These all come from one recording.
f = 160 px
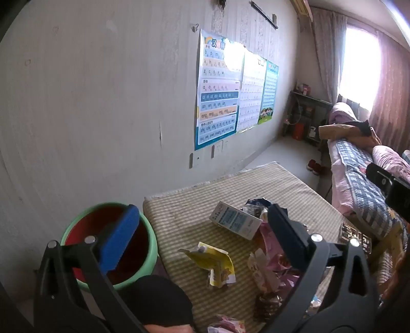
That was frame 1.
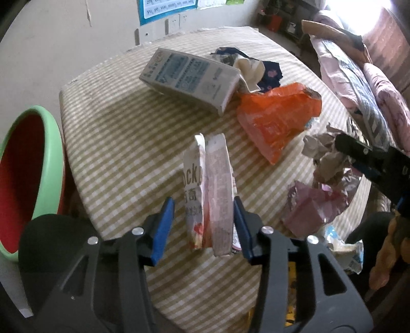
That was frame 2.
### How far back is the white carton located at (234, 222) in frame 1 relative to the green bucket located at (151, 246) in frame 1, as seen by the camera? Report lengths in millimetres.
Around 52 mm.

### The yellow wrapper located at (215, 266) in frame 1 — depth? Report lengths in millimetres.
Around 245 mm.

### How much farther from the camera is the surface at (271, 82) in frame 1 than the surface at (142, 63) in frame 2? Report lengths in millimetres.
1037 mm.

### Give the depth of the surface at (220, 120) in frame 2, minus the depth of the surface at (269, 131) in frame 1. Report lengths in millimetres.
-1515 mm.

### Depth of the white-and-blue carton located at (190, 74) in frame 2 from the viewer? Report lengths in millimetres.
Around 153 mm.

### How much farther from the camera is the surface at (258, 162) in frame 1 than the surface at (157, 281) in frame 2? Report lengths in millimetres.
1429 mm.

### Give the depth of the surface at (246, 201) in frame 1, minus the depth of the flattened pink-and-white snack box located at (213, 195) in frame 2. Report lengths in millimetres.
326 mm.

